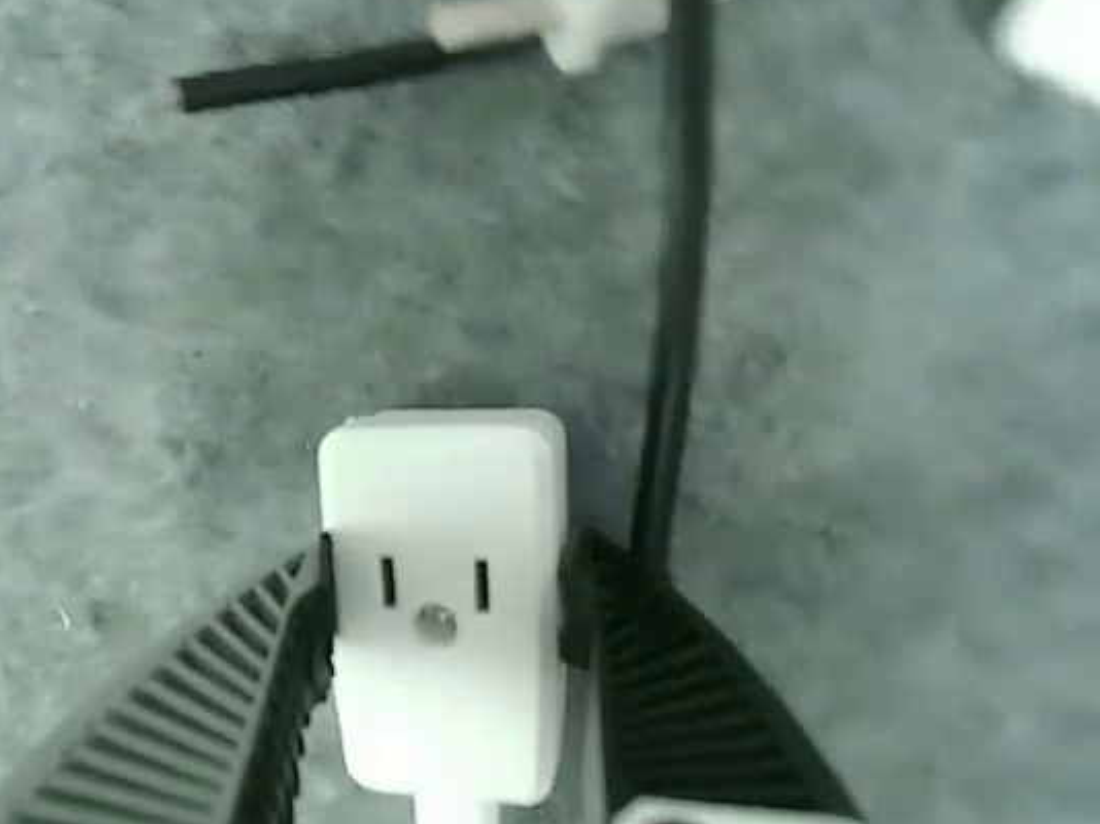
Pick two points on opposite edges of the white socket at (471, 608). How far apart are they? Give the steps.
Actual span ≈ 2.7 cm
Edges: (337, 611), (557, 607)
Span in pixels = √((557 − 337)² + (611 − 607)²) = 220 px
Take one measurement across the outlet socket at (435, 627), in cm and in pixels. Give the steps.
Actual span ≈ 2.7 cm
Edges: (340, 627), (559, 627)
Span in pixels = 559 − 340 = 219 px
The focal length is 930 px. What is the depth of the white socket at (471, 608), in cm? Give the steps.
Distance from the camera = focal length × actual span / span in pixels = 930 × 2.7 / 220 = 11.4 cm
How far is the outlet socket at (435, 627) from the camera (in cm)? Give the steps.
Distance from the camera = focal length × actual span / span in pixels = 930 × 2.7 / 219 = 11.5 cm
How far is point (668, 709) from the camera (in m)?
0.093
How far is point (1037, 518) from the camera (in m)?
0.123
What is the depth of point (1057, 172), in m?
0.118
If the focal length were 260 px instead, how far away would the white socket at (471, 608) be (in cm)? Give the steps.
Distance from the camera = focal length × actual span / span in pixels = 260 × 2.7 / 220 = 3.2 cm
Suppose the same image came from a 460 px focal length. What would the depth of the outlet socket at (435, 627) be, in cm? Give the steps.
Distance from the camera = focal length × actual span / span in pixels = 460 × 2.7 / 219 = 5.7 cm
